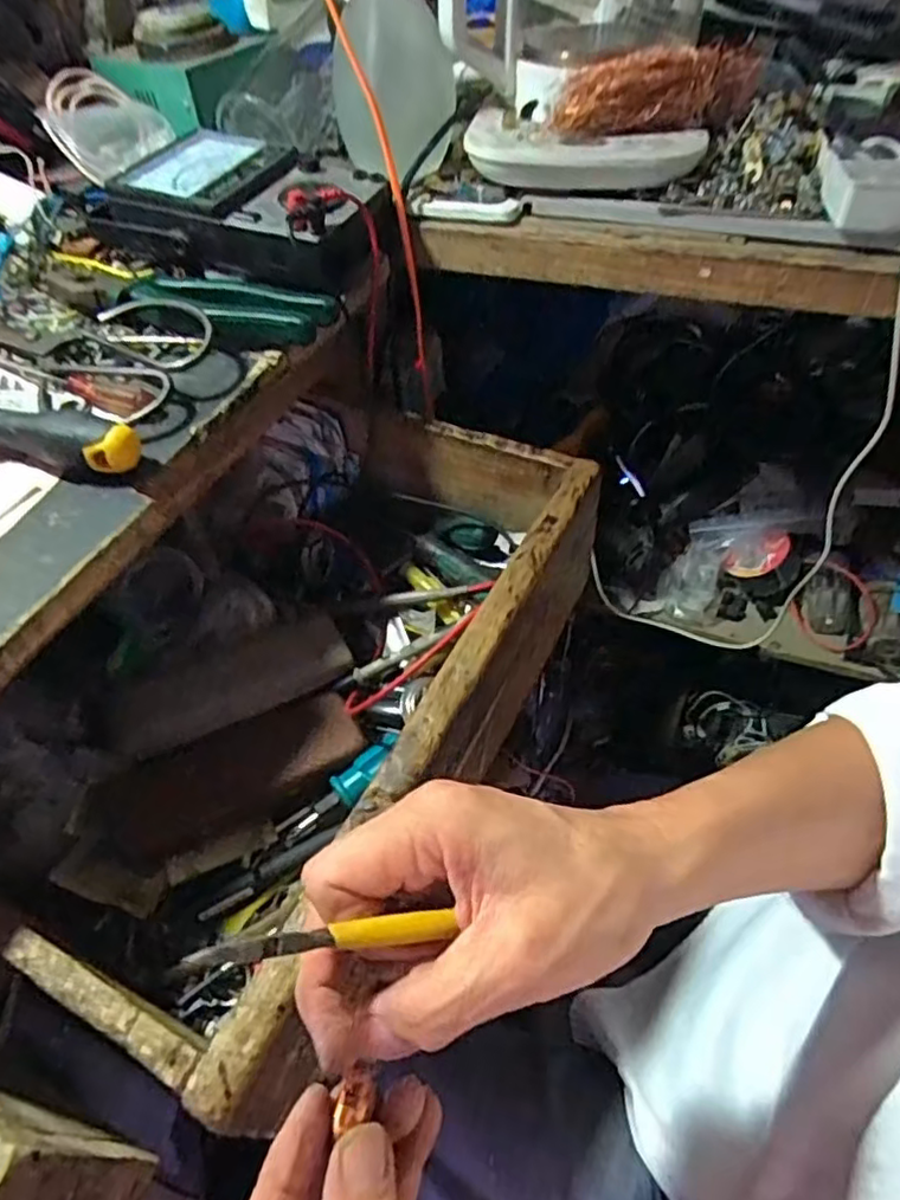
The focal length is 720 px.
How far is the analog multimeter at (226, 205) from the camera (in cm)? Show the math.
Opposite edges: (117, 177), (383, 229)
Real size ~ 18.7 cm
Size in the image = sqrt((383 - 117)**2 + (229 - 177)**2) = 271 px
Depth = focal length * real size / size in the image = 720 * 18.7 / 271 = 49.7 cm
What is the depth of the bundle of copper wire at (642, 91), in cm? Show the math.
Opposite edges: (557, 96), (760, 83)
Real size ~ 13.9 cm
Size in the image = sqrt((760 - 557)**2 + (96 - 83)**2) = 203 px
Depth = focal length * real size / size in the image = 720 * 13.9 / 203 = 49.3 cm
